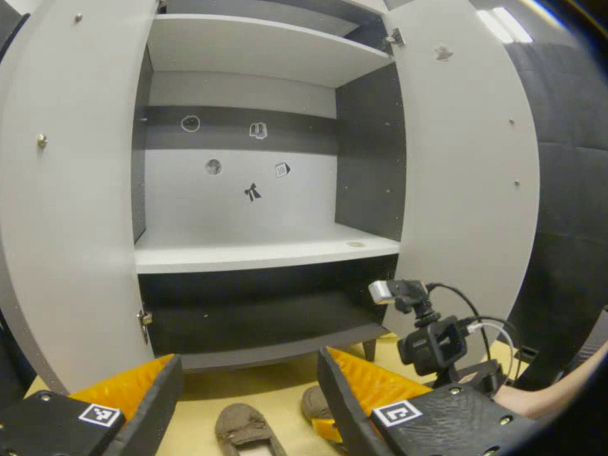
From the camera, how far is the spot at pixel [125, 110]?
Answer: About 8.3 in.
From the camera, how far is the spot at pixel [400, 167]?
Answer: About 18.5 in.
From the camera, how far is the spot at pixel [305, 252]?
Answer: About 15.9 in.
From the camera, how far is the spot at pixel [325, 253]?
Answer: About 15.7 in.
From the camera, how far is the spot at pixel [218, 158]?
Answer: About 19.9 in.
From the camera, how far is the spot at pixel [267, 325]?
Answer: About 18.9 in.
